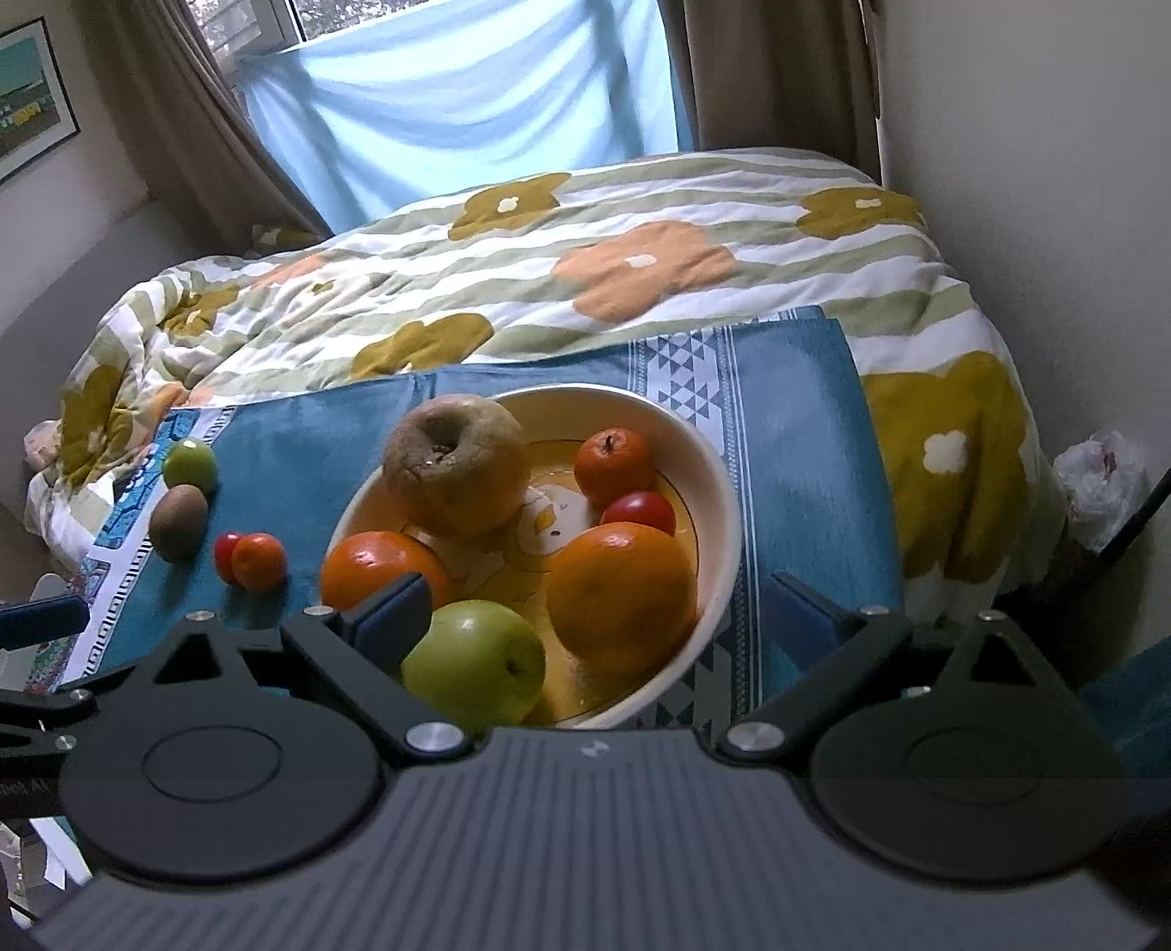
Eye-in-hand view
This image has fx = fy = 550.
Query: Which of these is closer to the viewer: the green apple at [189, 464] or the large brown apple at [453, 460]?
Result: the large brown apple
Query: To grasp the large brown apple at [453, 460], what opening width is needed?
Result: ~6.9 centimetres
